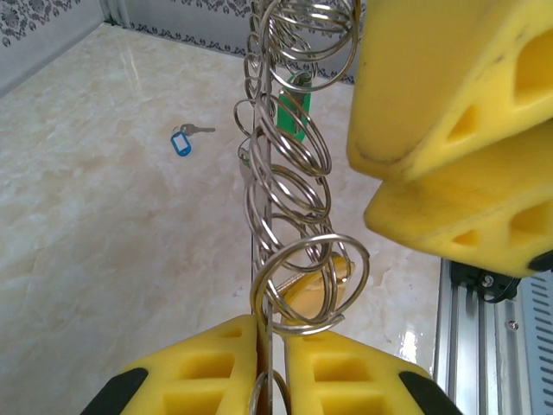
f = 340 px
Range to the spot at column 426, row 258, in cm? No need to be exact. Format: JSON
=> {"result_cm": 41}
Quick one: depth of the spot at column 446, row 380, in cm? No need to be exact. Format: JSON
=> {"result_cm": 33}
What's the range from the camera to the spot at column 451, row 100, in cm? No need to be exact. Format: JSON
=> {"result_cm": 5}
